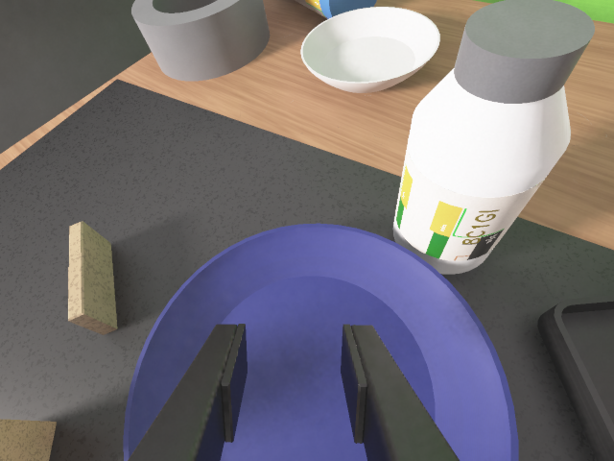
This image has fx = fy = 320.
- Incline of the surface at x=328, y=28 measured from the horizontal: 56 degrees
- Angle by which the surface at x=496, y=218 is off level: 90 degrees
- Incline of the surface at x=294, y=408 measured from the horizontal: 0 degrees
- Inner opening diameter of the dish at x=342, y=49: 3.9 in
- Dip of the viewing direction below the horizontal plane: 57 degrees
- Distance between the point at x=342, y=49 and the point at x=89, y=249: 9.6 in
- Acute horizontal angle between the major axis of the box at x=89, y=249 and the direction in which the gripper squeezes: 68 degrees
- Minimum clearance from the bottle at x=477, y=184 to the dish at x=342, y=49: 3.3 in
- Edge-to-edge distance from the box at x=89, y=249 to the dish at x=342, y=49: 7.1 in
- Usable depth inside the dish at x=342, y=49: 0.6 in
